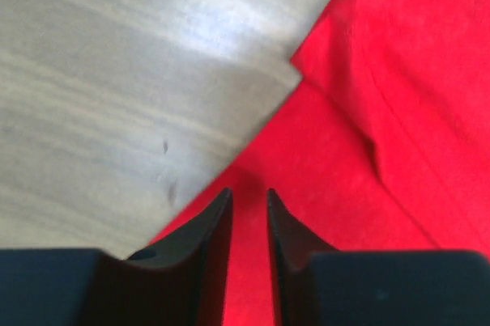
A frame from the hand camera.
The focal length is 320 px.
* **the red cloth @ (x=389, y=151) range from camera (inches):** 6
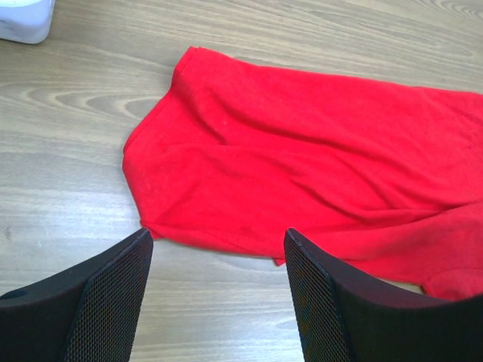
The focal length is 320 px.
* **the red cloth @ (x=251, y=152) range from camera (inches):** 13
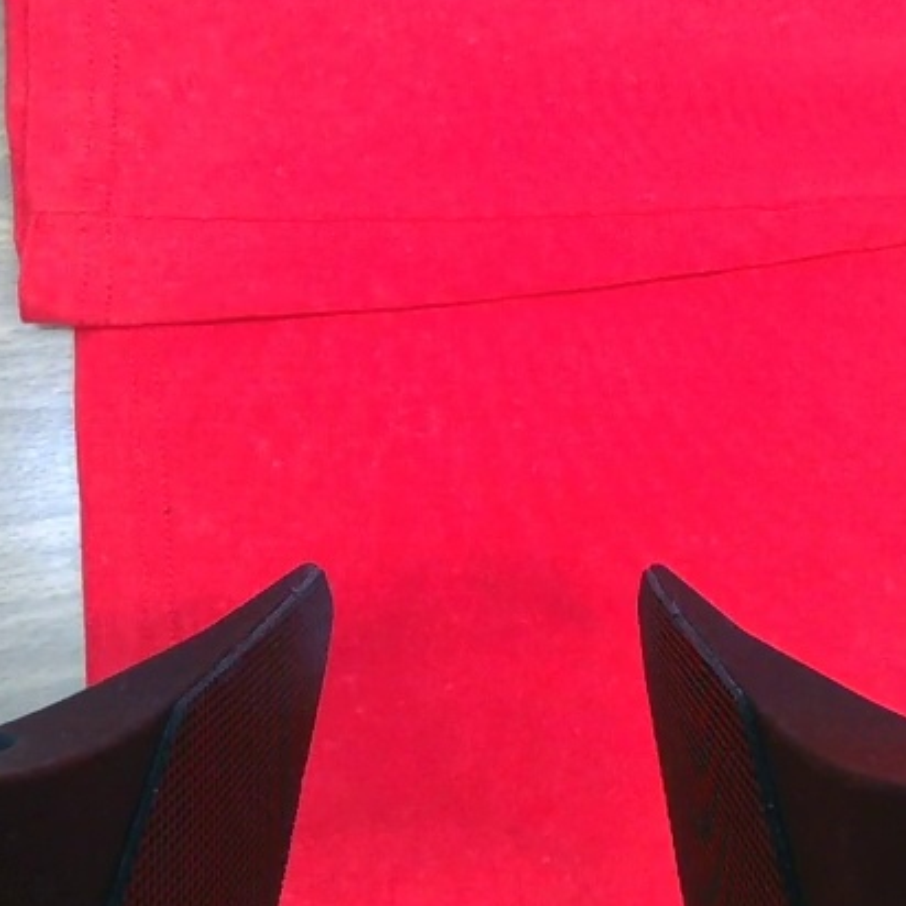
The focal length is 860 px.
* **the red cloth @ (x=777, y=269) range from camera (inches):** 10
